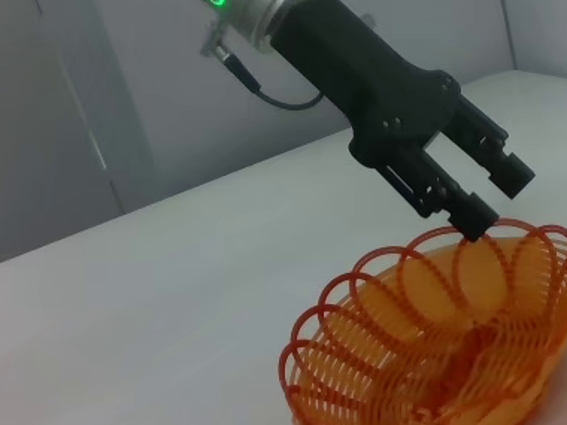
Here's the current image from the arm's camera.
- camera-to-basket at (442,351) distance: 46 centimeters
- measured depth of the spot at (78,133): 120 centimeters
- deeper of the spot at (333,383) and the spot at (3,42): the spot at (3,42)
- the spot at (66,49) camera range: 111 centimeters
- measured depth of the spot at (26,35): 114 centimeters
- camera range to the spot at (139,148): 93 centimeters
